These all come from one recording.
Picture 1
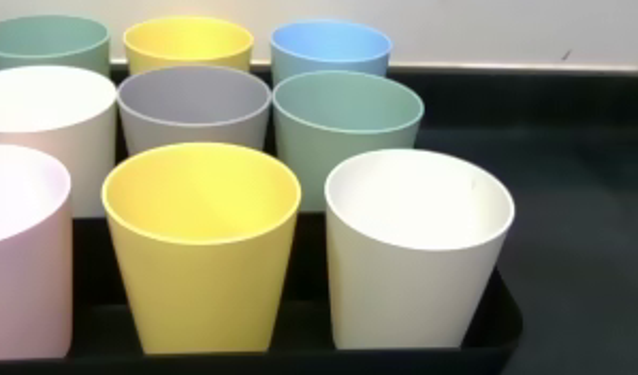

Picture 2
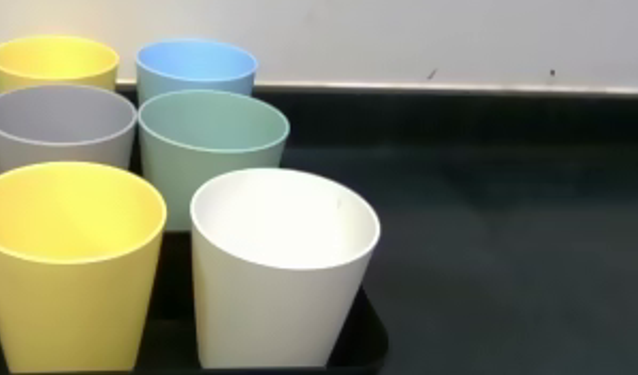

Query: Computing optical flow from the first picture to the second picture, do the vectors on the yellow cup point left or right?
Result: left
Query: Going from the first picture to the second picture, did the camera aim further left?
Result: no
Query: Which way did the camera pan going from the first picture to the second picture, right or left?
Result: right
